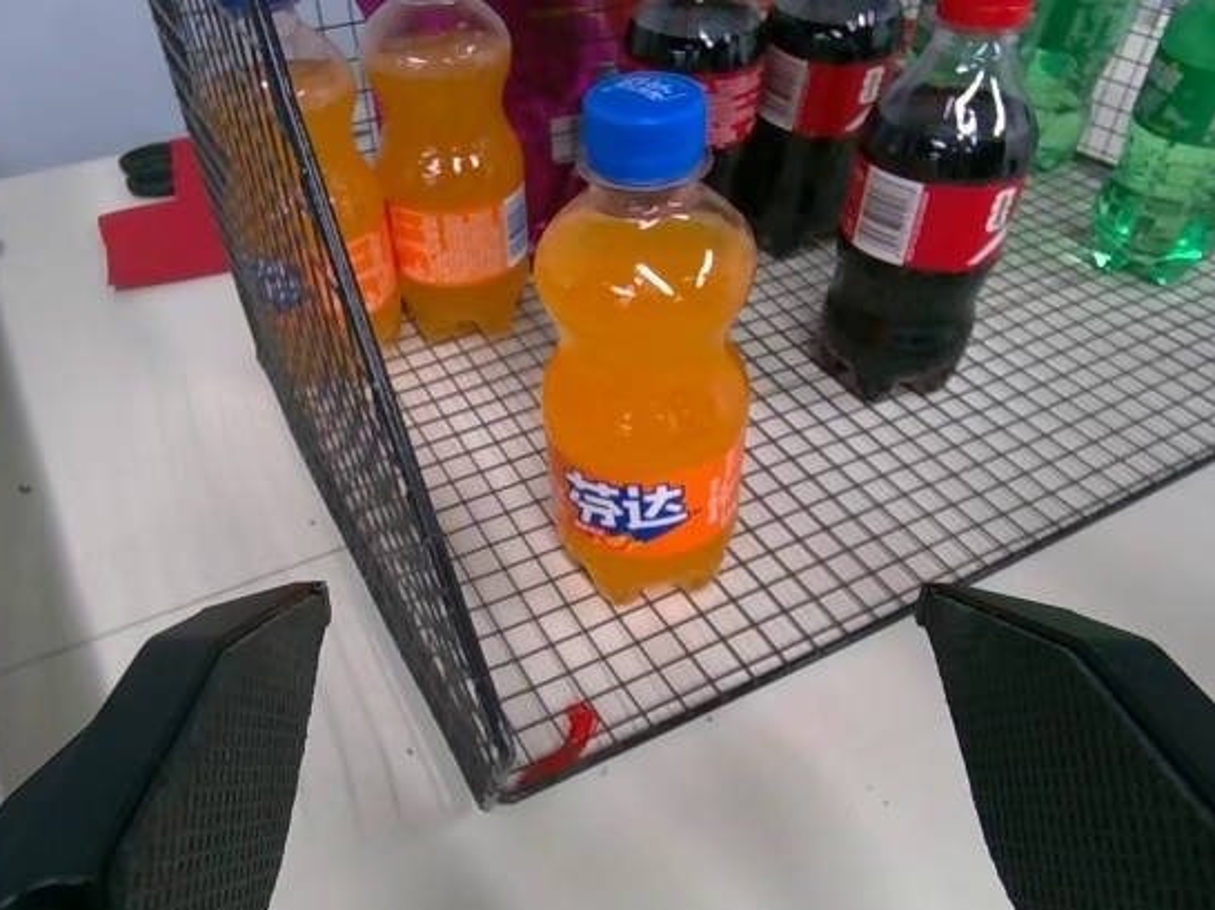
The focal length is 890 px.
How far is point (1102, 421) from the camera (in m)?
0.368
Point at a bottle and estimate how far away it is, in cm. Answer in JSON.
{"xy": [644, 268], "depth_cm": 22.5}
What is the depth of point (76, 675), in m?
0.292
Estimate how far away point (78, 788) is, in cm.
6.2
